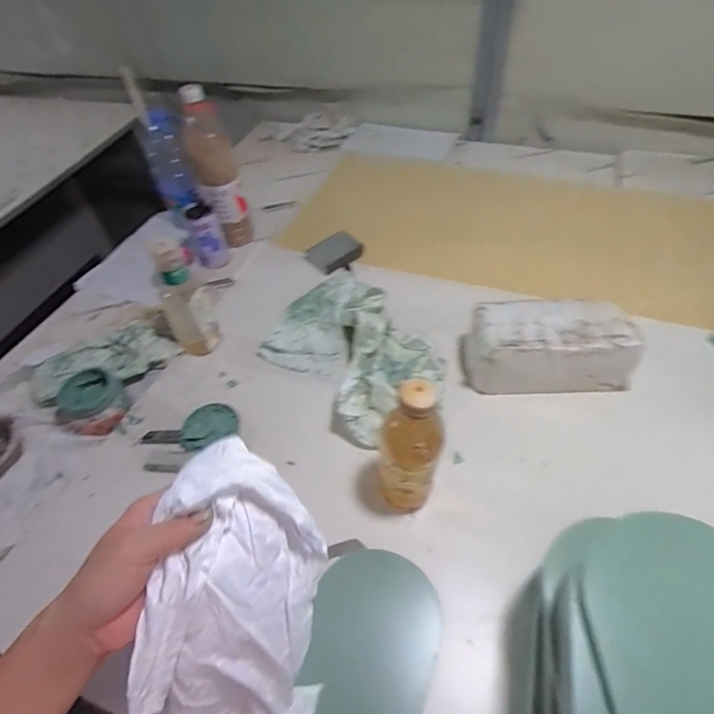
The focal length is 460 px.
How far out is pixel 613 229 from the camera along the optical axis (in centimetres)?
96.1

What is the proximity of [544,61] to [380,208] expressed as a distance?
22.18 inches

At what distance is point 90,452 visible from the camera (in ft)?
2.20

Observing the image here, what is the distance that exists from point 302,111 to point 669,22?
1.02 meters

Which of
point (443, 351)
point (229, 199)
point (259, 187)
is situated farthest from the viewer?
point (259, 187)

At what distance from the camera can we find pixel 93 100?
1.73 m

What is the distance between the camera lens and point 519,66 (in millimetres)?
1121

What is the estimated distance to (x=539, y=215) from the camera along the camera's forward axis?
1.01m

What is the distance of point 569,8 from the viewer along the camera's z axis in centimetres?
105.4

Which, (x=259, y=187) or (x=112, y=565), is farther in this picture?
(x=259, y=187)

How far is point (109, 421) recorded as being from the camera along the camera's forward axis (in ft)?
2.23

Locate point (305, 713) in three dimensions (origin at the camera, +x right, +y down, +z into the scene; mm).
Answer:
(-49, 339, 436)

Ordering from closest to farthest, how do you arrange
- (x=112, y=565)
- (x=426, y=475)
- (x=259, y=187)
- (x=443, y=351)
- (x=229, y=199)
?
(x=112, y=565)
(x=426, y=475)
(x=443, y=351)
(x=229, y=199)
(x=259, y=187)

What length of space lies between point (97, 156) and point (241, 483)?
1.66 metres

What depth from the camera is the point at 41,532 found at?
1.963ft

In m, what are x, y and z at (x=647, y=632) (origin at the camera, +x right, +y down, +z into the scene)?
(0.201, 0.191, 0.318)

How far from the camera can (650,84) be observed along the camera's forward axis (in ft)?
3.88

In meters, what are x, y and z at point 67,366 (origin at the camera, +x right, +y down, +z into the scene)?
(-0.474, 0.015, 0.751)

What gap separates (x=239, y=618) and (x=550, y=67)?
1.34 meters

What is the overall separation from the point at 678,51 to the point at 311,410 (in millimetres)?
1278

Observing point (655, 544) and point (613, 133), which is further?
point (613, 133)

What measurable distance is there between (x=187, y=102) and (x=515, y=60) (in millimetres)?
785
